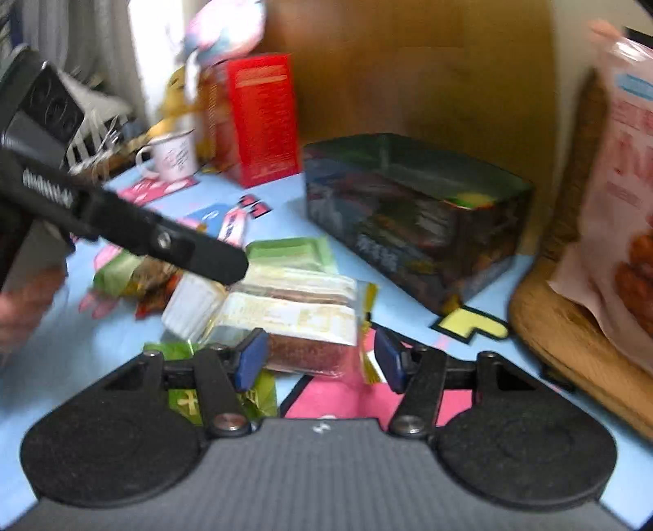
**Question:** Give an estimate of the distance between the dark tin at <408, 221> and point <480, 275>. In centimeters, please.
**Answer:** The segment joining the dark tin at <408, 221> and point <480, 275> has a length of 6.8cm.

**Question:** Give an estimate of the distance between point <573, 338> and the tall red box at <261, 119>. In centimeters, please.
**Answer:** The segment joining point <573, 338> and the tall red box at <261, 119> has a length of 44.1cm.

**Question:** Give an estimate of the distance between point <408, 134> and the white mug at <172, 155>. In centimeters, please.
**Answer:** The segment joining point <408, 134> and the white mug at <172, 155> has a length of 41.0cm.

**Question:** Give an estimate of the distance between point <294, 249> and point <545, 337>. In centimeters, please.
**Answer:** The segment joining point <294, 249> and point <545, 337> has a length of 20.5cm.

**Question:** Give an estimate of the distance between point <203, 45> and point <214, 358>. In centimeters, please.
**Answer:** The segment joining point <203, 45> and point <214, 358> has a length of 47.0cm.

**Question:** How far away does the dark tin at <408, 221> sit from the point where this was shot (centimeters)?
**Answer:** In this image, the depth of the dark tin at <408, 221> is roughly 19.8cm.

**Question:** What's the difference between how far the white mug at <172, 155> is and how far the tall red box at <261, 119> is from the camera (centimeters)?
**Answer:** The depth of the white mug at <172, 155> minus the depth of the tall red box at <261, 119> comes out to 9.0cm.

